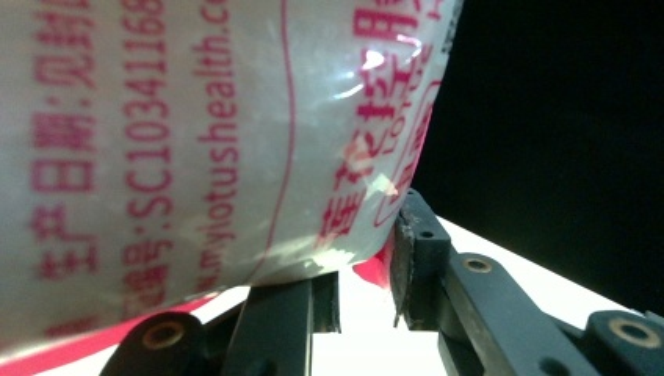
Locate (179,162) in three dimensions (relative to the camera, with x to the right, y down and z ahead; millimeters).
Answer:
(-20, -3, 44)

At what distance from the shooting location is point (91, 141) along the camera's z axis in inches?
1.57

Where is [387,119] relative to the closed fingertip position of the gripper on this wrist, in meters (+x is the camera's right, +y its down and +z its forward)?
(-0.001, -0.018, -0.055)

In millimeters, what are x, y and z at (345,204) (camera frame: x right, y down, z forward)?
(3, 3, 63)

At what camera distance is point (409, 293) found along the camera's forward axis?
3.10 inches

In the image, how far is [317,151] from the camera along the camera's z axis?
2.10 inches

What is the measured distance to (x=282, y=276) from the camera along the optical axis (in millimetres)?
67

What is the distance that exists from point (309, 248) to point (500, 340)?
0.035 m

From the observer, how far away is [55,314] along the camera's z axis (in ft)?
0.155

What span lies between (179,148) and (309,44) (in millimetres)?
22

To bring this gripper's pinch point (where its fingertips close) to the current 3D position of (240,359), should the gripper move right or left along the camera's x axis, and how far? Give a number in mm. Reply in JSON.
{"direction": "left", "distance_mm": 24}

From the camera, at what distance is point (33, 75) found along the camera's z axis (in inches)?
1.44

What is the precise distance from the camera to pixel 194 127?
0.143 feet

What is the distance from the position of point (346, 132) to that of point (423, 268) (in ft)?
0.129

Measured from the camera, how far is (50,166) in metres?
0.039

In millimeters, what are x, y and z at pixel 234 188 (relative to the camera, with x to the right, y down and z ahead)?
(-14, 0, 50)

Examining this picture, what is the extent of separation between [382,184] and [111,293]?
0.158ft

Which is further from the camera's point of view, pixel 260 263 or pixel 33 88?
pixel 260 263

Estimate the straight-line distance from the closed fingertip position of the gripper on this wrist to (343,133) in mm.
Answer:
61

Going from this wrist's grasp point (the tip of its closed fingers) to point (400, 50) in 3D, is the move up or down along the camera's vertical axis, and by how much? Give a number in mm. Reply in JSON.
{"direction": "up", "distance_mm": 28}

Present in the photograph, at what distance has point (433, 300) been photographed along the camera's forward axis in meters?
0.080
